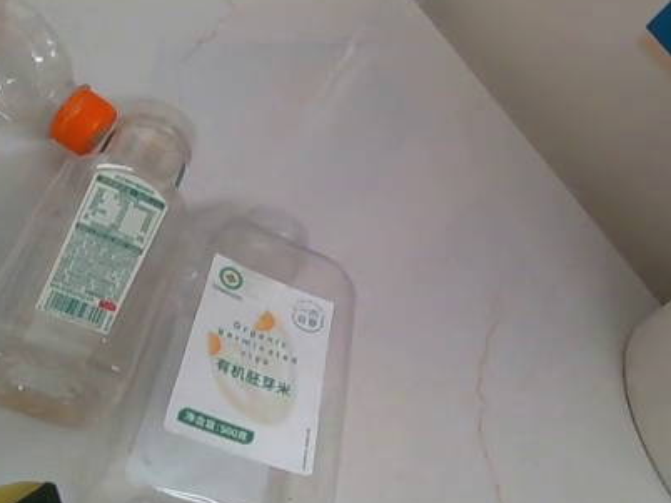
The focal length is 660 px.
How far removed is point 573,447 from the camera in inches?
16.08

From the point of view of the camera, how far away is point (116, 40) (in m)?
0.417

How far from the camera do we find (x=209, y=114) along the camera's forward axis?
42.1cm

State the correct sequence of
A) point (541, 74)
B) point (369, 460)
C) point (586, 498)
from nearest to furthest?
point (369, 460)
point (586, 498)
point (541, 74)

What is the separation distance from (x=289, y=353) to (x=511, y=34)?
533 mm

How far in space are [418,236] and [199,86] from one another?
0.574 feet

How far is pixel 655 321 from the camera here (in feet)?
1.553

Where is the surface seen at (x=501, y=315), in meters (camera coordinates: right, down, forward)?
(0.116, 0.044, 0.450)

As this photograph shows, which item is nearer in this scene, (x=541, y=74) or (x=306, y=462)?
(x=306, y=462)

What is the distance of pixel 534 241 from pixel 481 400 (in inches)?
7.16

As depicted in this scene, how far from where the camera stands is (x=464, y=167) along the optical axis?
53.6 cm

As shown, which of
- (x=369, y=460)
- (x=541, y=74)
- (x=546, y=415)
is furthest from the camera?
(x=541, y=74)

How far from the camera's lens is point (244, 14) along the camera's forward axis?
0.503m

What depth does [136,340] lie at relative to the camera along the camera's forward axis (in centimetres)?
25.0

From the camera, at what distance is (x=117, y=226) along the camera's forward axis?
0.882 feet

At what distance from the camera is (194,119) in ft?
1.349

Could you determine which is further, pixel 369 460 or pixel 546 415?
pixel 546 415

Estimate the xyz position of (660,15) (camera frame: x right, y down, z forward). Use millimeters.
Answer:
(297, -216, 584)

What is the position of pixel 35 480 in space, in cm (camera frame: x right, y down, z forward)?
(-11.4, 8.7, 25.4)

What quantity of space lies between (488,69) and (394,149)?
27.7cm

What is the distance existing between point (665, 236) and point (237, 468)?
1.763ft

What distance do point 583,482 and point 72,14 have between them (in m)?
0.425
